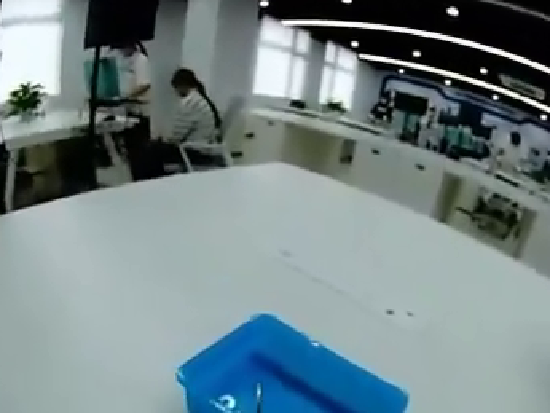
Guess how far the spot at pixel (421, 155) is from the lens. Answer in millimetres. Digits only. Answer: 2474
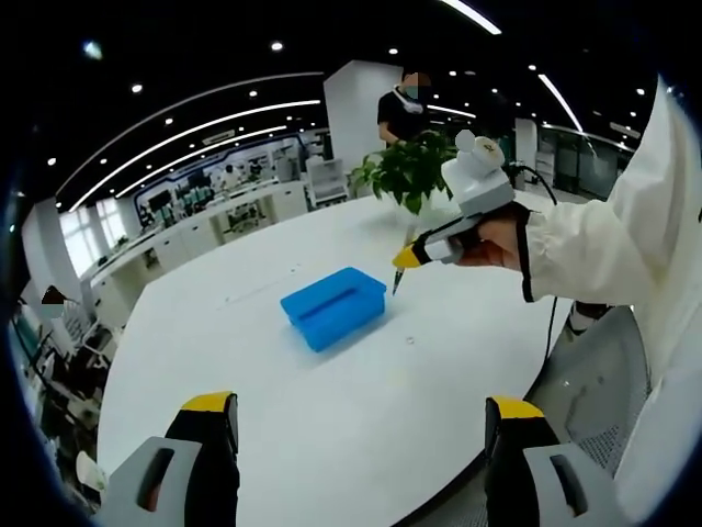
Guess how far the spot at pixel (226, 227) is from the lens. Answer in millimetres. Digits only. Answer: 3561
